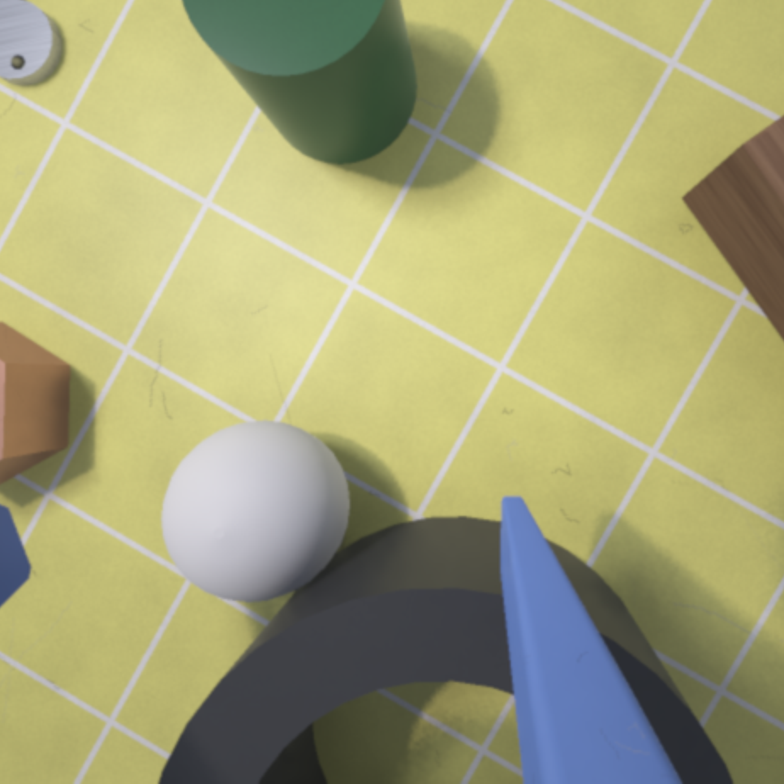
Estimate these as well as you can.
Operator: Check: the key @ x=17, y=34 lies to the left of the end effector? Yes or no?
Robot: yes
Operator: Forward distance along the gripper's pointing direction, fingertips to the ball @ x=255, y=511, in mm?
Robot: 10 mm
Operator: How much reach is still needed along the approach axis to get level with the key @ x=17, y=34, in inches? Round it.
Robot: 3 in
